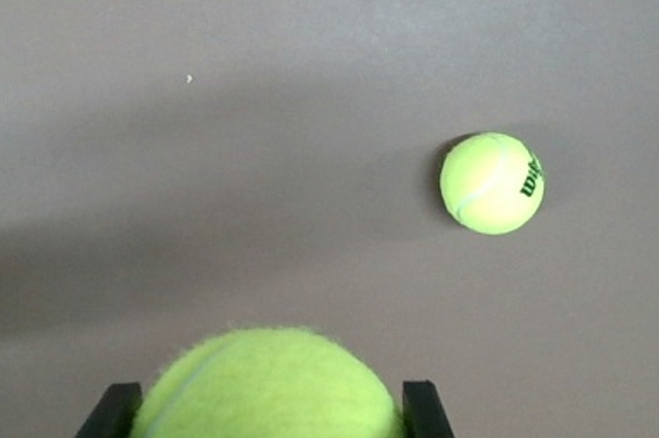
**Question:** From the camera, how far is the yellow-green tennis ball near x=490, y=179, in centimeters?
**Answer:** around 41.8 centimeters

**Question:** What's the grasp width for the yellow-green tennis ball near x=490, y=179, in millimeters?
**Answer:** around 66 millimeters

